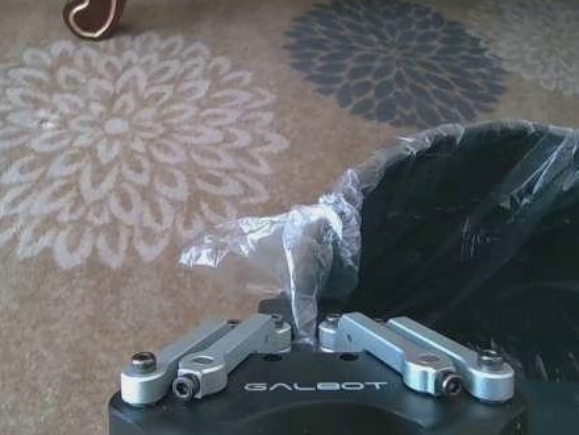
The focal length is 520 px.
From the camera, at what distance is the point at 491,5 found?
1028 mm

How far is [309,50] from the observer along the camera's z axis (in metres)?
0.85

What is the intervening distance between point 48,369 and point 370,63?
64.8cm

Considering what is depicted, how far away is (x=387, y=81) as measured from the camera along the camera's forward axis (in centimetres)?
82.8

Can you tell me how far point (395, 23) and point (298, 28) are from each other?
190 mm

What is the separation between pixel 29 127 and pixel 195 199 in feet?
0.82

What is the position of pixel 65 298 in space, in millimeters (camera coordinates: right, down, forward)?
(-230, 83, 527)

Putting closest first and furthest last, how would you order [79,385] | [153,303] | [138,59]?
[79,385]
[153,303]
[138,59]

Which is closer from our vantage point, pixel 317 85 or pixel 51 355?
pixel 51 355

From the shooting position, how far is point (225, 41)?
0.84 metres

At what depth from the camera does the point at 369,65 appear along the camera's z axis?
847mm

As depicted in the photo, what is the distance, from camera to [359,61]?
2.793 feet

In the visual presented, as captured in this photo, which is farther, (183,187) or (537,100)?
(537,100)

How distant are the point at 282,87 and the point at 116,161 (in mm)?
277

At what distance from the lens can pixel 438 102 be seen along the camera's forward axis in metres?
0.81

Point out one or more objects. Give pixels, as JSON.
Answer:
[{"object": "trash bin", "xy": [507, 222]}]

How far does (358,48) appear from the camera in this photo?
872 mm

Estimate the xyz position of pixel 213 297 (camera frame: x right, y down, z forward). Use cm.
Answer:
(-8.0, 8.4, 55.2)
